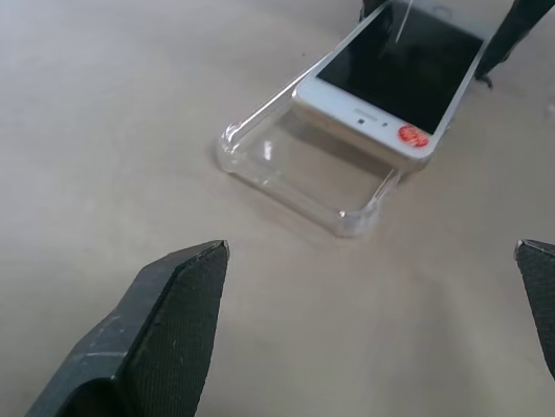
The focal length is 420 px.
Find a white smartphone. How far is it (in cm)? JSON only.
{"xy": [408, 100], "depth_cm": 15.7}
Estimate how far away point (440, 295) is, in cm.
12.8
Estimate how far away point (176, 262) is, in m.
0.075
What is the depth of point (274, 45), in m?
0.179
